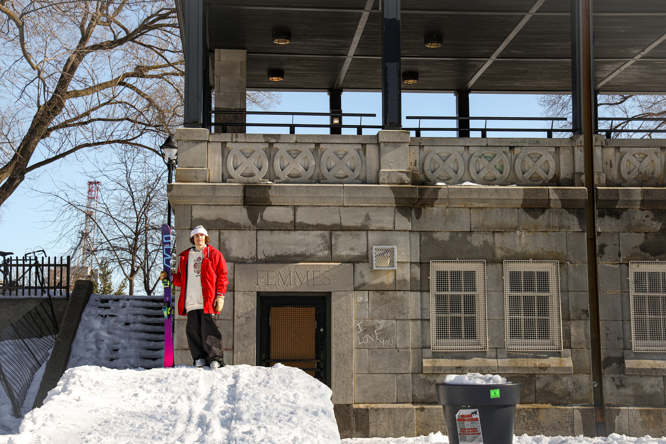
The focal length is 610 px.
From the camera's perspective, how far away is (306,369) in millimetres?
9500

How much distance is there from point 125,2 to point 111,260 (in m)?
9.86

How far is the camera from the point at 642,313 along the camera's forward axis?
1002cm

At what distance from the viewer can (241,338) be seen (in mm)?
9289

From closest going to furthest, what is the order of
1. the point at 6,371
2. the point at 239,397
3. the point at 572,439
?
the point at 239,397, the point at 572,439, the point at 6,371

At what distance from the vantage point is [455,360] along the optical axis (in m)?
9.58

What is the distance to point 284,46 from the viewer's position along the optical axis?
13.7 m

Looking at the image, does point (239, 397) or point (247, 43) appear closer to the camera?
point (239, 397)

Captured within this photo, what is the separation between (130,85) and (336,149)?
12.7 m

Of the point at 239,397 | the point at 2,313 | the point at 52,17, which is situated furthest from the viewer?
the point at 52,17

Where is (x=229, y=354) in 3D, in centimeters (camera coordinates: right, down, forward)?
(-159, 203, 926)

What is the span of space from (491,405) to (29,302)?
11.2 m

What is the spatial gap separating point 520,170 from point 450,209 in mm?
1404

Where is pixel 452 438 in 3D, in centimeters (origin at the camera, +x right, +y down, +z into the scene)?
(138, 250, 699)

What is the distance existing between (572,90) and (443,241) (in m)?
3.57

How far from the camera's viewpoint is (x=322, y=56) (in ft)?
47.0

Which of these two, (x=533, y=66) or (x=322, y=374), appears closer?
(x=322, y=374)

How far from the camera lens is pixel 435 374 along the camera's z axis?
9523 mm

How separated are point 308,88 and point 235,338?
9.33 m

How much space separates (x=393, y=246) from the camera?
9.59 metres

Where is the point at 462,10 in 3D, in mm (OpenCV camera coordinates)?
(2560, -4171, 11922)

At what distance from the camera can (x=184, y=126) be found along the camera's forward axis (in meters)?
9.72

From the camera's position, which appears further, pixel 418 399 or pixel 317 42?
pixel 317 42
